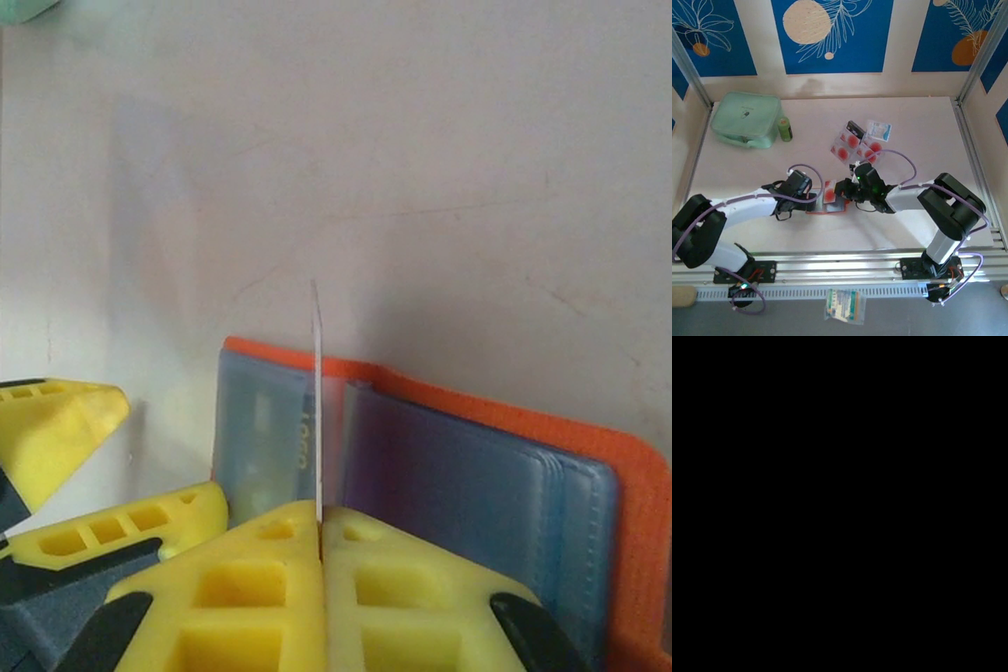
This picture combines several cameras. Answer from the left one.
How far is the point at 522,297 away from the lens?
0.358 ft

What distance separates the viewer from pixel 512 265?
4.36 inches

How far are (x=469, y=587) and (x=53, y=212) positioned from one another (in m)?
0.393

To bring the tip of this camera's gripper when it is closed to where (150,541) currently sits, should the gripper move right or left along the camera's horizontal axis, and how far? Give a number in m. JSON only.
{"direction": "left", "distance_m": 0.047}

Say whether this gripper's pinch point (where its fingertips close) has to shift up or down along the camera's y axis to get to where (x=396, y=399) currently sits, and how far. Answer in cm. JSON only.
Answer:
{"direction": "up", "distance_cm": 1.9}

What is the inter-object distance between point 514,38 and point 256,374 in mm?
109

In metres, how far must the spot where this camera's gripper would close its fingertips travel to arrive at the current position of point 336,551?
0.020

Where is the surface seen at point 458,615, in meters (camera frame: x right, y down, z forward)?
(0.013, 0.031, 0.061)

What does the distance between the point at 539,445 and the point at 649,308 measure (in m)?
0.029

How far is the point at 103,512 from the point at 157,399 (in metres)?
0.092

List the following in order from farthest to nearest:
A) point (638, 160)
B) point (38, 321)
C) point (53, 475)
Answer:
point (38, 321), point (53, 475), point (638, 160)

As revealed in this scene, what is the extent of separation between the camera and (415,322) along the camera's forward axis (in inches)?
5.11

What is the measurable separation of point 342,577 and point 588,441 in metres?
0.051

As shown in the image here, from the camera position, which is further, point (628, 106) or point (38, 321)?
point (38, 321)

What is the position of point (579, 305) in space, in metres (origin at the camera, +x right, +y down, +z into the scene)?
(0.044, -0.005, 0.101)

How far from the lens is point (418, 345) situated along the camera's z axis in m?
0.129

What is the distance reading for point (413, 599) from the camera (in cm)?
7.4

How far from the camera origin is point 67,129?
34.7 centimetres

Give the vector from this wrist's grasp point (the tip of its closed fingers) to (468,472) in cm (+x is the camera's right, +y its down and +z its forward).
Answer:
(2.8, -0.7, 1.3)

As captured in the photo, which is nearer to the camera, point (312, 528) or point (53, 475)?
point (312, 528)

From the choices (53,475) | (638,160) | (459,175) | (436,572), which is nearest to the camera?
(436,572)

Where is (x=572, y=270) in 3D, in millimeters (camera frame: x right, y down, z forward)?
(43, -12, 102)

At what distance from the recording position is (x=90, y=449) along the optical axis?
0.240 m

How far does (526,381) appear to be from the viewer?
0.109 meters

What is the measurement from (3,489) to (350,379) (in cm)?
17.3

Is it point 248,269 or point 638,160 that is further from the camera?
point 248,269

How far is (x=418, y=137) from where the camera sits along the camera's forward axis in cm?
12.9
